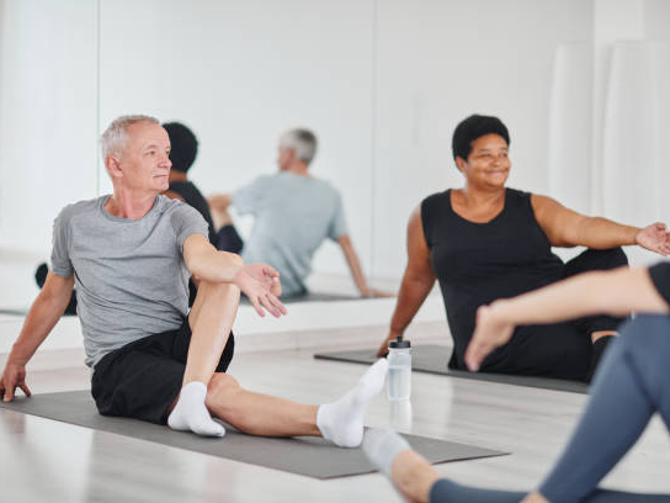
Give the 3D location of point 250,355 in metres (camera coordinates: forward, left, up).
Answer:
(5.02, 0.37, -0.46)

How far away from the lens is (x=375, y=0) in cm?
574

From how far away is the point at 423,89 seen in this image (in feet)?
19.5

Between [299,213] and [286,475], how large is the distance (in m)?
3.09

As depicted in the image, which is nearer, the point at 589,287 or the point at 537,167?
the point at 589,287

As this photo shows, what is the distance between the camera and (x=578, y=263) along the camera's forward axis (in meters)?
4.10

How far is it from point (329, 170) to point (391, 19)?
2.85 feet

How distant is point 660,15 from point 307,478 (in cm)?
523

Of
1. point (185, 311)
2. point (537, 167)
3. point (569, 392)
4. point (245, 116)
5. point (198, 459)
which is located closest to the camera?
point (198, 459)

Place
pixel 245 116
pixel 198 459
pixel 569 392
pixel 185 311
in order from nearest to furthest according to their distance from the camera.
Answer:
1. pixel 198 459
2. pixel 185 311
3. pixel 569 392
4. pixel 245 116

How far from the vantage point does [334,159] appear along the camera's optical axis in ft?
18.5

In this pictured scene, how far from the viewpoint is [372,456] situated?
2068 mm

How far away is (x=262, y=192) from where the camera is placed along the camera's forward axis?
213 inches

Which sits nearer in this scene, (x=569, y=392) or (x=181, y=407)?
(x=181, y=407)

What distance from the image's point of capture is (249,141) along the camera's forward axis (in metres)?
5.31

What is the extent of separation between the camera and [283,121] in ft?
17.9

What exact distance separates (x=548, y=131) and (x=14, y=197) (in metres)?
3.37

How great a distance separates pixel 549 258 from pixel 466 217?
34 cm

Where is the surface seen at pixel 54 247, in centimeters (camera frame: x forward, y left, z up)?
(324, 80, 1)

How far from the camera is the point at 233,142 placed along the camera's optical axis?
525cm

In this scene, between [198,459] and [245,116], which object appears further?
[245,116]

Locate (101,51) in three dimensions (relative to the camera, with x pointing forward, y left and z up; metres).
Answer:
(4.64, 0.95, 0.82)

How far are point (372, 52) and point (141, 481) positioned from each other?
3641mm
